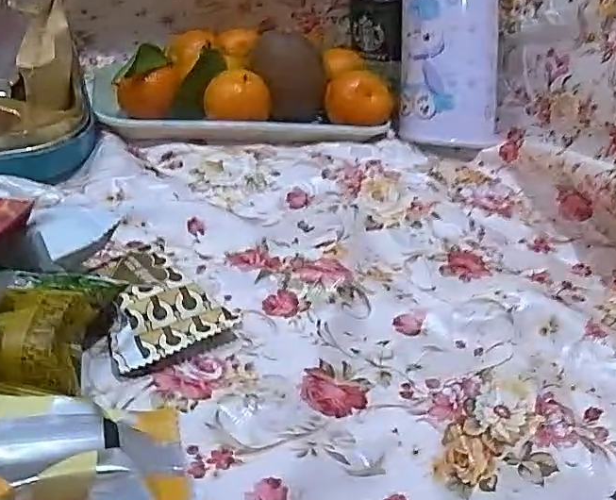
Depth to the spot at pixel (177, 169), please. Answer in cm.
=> 39.3 centimeters
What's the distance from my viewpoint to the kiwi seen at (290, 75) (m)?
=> 0.440 meters
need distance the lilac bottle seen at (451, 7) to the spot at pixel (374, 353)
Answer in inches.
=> 9.6 inches
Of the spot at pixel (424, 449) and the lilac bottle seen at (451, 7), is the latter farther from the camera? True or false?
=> true
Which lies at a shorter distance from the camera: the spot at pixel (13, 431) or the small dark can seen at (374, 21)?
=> the spot at pixel (13, 431)
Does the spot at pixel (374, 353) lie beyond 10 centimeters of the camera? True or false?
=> true
